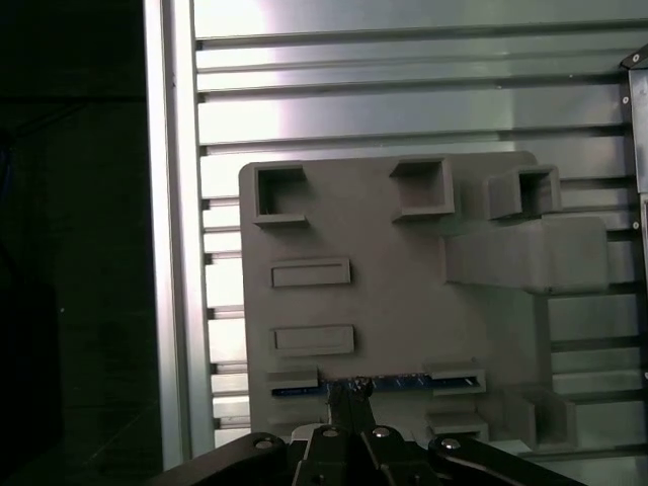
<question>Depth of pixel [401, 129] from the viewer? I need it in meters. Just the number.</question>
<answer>0.296</answer>
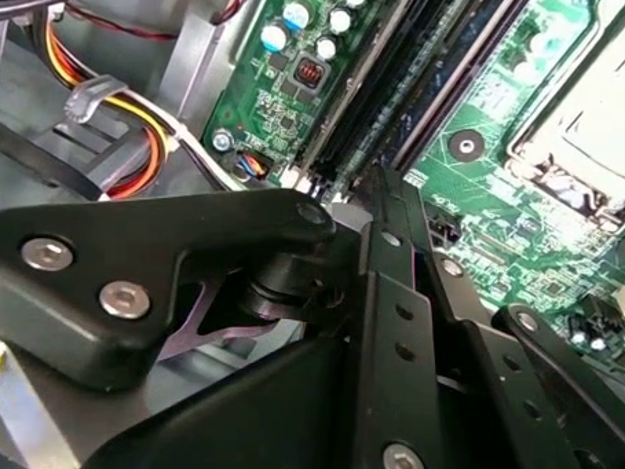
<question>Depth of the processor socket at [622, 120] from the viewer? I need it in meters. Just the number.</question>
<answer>0.166</answer>
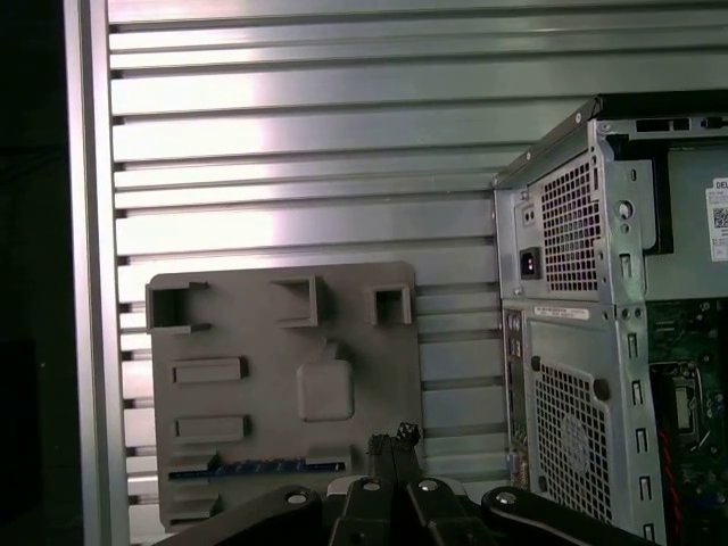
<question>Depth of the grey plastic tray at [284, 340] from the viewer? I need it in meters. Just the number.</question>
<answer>0.369</answer>
